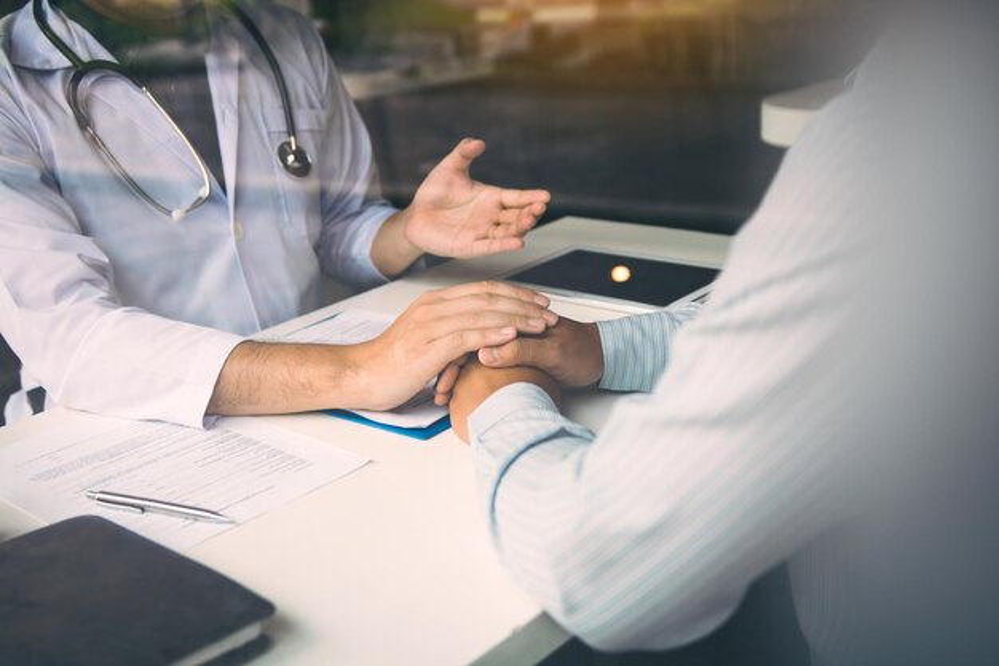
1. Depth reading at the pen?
111.6 cm.
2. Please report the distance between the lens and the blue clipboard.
About 124.4 cm from the camera.
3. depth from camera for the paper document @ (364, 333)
The depth is 147.9 cm.
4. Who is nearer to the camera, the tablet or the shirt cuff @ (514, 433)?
The shirt cuff sits closer.
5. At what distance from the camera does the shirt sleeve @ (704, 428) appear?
Close to 88.9 cm.
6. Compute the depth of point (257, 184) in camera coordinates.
Somewhere near 174.0 cm.
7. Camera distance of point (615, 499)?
Close to 91.3 cm.
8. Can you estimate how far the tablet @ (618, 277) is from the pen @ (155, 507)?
roughly 66.6 cm
